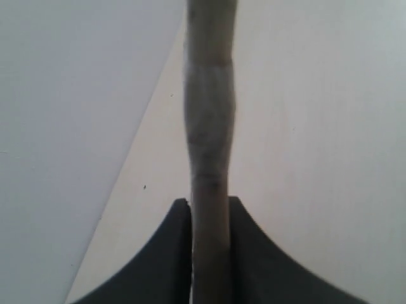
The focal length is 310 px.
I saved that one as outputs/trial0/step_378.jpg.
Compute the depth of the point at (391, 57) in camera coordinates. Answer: ~178 millimeters
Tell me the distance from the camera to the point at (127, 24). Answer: ~341 millimeters
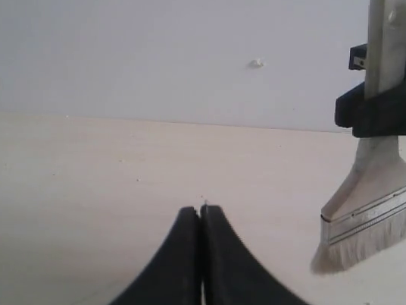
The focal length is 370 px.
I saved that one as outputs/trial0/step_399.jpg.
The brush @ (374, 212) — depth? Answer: ~194 millimeters
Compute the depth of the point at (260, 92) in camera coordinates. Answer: ~671 millimeters
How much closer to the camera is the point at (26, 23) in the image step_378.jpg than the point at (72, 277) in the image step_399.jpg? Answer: 114 millimeters
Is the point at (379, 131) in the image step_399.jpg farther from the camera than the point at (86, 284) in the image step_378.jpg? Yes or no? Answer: no
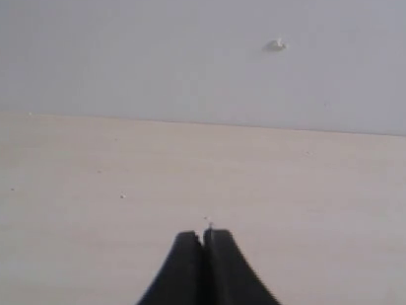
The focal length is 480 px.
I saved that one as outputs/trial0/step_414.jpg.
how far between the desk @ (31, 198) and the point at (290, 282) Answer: ~275 millimeters
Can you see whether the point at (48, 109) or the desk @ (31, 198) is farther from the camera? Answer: the point at (48, 109)
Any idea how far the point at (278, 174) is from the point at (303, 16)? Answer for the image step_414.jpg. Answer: ~209 millimeters
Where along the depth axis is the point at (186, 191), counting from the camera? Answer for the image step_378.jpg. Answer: ~238 millimeters
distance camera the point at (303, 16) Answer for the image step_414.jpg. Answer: ~623 millimeters
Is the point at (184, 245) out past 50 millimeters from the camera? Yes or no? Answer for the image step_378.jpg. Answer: yes
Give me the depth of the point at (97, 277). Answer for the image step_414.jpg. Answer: ~417 millimeters
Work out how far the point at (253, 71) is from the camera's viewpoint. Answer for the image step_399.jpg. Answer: ~649 millimeters
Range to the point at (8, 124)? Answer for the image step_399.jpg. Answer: ~641 millimeters
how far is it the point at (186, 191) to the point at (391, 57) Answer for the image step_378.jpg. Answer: ~159 millimeters
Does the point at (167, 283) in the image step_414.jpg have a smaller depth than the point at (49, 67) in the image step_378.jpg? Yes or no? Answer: yes
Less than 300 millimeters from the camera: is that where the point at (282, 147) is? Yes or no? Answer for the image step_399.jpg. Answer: no
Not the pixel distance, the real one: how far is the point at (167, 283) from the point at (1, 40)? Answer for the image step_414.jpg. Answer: ~622 millimeters
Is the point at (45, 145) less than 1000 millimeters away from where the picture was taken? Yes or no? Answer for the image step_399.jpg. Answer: yes
